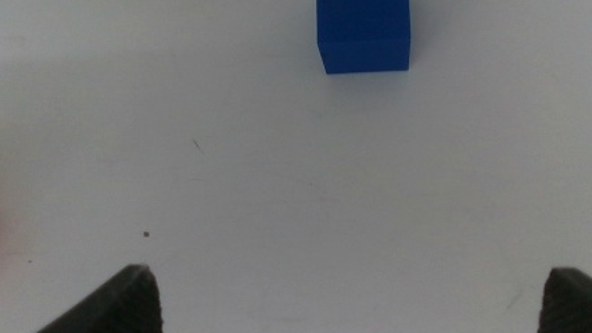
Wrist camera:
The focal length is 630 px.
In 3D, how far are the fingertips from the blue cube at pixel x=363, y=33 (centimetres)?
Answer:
That's about 22.7 cm.
